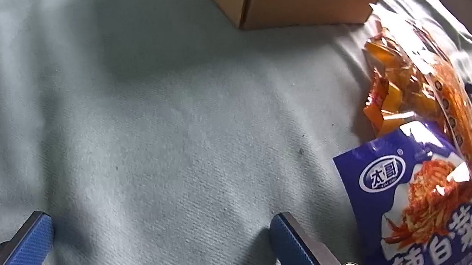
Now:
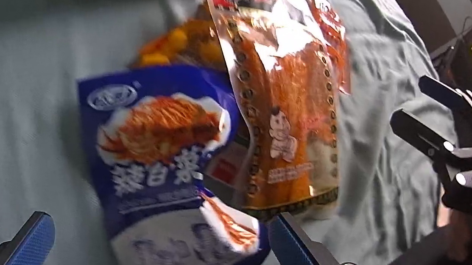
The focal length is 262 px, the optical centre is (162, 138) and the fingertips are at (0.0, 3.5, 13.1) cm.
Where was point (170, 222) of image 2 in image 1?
out of view
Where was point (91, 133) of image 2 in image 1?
[373, 227]
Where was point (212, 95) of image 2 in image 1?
[450, 149]
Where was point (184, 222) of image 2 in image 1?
out of view
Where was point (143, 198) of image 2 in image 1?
out of view
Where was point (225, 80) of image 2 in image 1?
[442, 130]
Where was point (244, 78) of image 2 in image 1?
[452, 125]
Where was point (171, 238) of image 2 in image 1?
out of view
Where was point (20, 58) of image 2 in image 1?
[217, 128]
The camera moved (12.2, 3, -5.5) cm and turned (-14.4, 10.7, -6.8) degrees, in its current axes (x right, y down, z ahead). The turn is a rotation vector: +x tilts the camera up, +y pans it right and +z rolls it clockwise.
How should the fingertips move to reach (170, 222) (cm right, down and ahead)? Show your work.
Same point in image 1: out of view, so can't triangulate
Estimated depth ~ 15.2 cm
Right of the camera = (x - centre x) * depth / focal length = (170 - 162) * 15.2 / 262 = 0.5 cm
Down from the camera = (y - centre y) * depth / focal length = (222 - 138) * 15.2 / 262 = 4.9 cm
Offset = (right, down, depth) - fingertips = (0.5, 4.9, 15.2) - (0.0, 3.5, 13.1) = (0.5, 1.4, 2.1) cm
Would closing now pinch that exact spot? no
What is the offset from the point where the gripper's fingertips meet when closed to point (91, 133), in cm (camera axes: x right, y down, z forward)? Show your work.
Same point in image 1: (373, 227)
Lens distortion: too large to triangulate
Estimated depth ~ 16.8 cm
Right of the camera = (x - centre x) * depth / focal length = (91 - 162) * 16.8 / 262 = -4.6 cm
Down from the camera = (y - centre y) * depth / focal length = (133 - 138) * 16.8 / 262 = -0.3 cm
Offset = (right, down, depth) - fingertips = (-4.6, -0.3, 16.8) - (0.0, 3.5, 13.1) = (-4.6, -3.8, 3.7) cm
Would closing now pinch that exact spot? no
